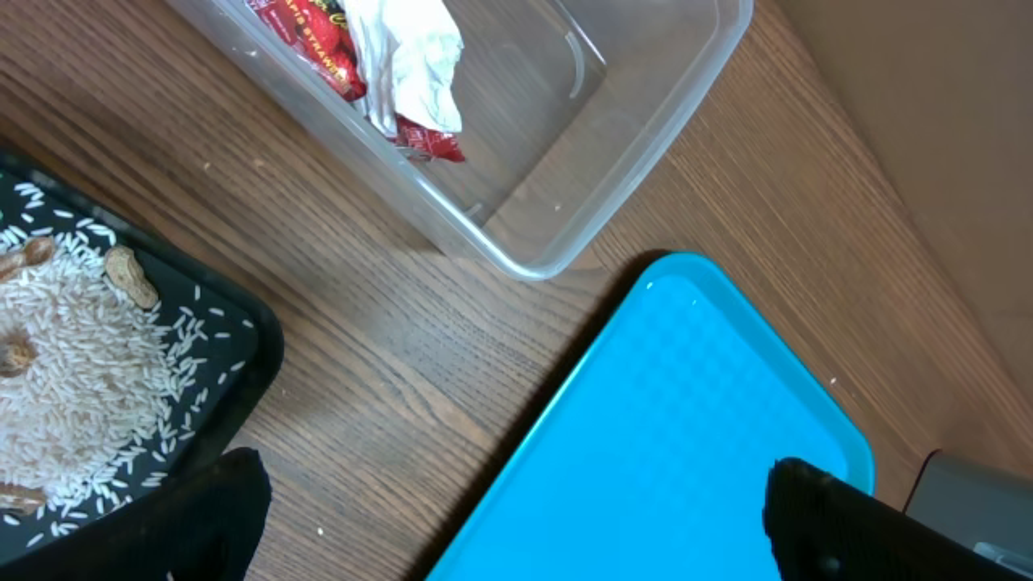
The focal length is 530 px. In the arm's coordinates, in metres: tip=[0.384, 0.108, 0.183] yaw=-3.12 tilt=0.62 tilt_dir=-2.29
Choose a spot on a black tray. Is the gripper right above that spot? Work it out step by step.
Black tray: at (252, 346)
Where the gripper would land: (352, 353)
Error right in the picture ≈ -0.046 m
Error up in the picture ≈ 0.006 m
Picture right, in the arm's axes = (cos(yaw), sin(yaw)) = (cos(-3.12), sin(-3.12)) = (-1.000, -0.022)
Picture up, in the arm's axes = (-sin(yaw), cos(yaw)) = (0.022, -1.000)
Move = error right × picture right + error up × picture up = -0.046 × (-1.000, -0.022) + 0.006 × (0.022, -1.000) = (0.046, -0.005) m
Target = tip + move = (0.384, 0.108) + (0.046, -0.005) = (0.430, 0.103) m
Distance to move = √(0.046² + (-0.005)²) = 0.046 m
Lined up (within 0.02 m)? 0.046 ≥ 0.02, so no
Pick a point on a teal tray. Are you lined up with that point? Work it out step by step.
Teal tray: at (622, 499)
Where the gripper would land: (352, 353)
Error right in the picture ≈ 0.168 m
Error up in the picture ≈ -0.102 m
Picture right, in the arm's axes = (cos(yaw), sin(yaw)) = (cos(-3.12), sin(-3.12)) = (-1.000, -0.022)
Picture up, in the arm's axes = (-sin(yaw), cos(yaw)) = (0.022, -1.000)
Move = error right × picture right + error up × picture up = 0.168 × (-1.000, -0.022) + (-0.102) × (0.022, -1.000) = (-0.170, 0.098) m
Target = tip + move = (0.384, 0.108) + (-0.170, 0.098) = (0.214, 0.206) m
Distance to move = √((-0.170)² + 0.098²) = 0.196 m
Lined up (within 0.02 m)? 0.196 ≥ 0.02, so no
